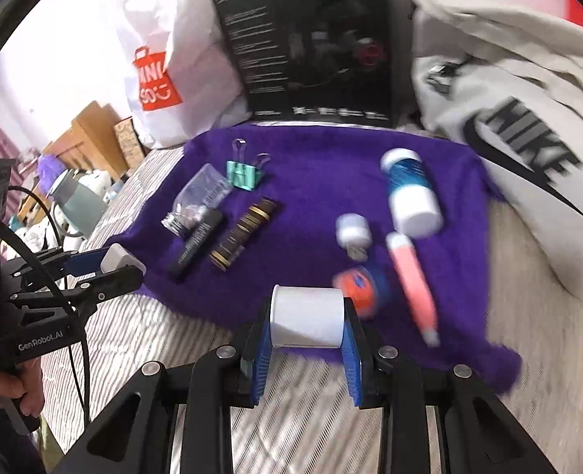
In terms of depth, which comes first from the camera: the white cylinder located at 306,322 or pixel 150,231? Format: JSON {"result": "white cylinder located at 306,322"}
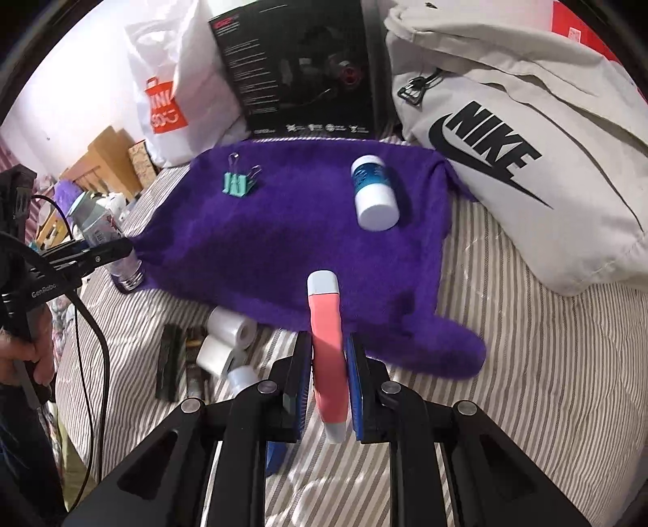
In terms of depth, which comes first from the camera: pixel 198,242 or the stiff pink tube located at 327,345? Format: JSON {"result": "stiff pink tube located at 327,345"}
